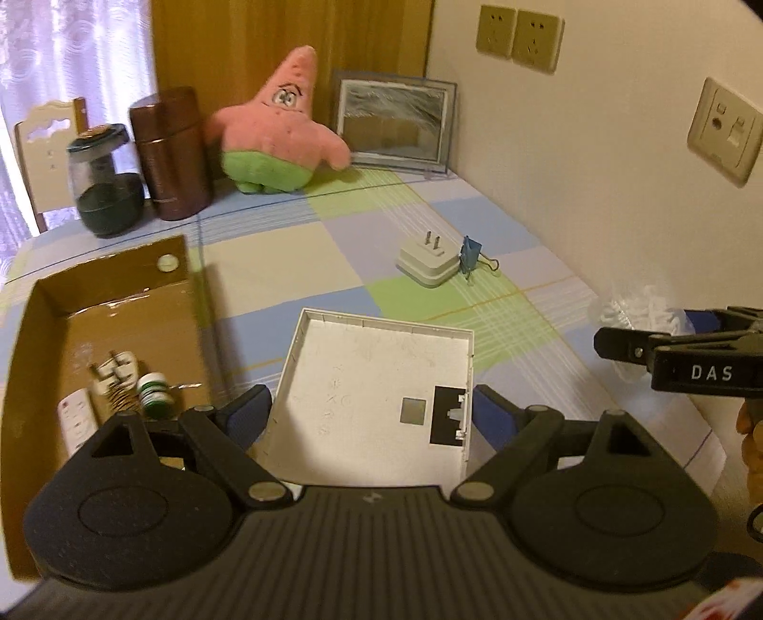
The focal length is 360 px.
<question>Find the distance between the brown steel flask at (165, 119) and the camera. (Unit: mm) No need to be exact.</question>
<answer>382</answer>
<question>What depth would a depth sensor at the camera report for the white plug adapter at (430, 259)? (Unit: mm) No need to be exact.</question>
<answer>396</answer>
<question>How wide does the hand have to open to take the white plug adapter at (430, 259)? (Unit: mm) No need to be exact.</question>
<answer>67</answer>
